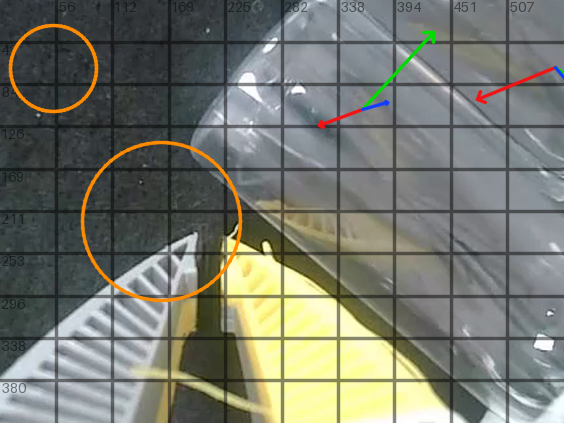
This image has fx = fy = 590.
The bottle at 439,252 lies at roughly 132 mm from the camera.
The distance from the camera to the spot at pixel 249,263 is 123 mm.
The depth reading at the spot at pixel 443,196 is 131 mm.
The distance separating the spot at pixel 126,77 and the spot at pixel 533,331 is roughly 107 mm.
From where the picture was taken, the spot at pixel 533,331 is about 130 mm away.
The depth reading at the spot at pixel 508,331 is 131 mm.
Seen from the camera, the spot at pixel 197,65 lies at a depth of 139 mm.
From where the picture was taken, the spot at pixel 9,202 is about 137 mm away.
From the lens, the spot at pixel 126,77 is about 138 mm away.
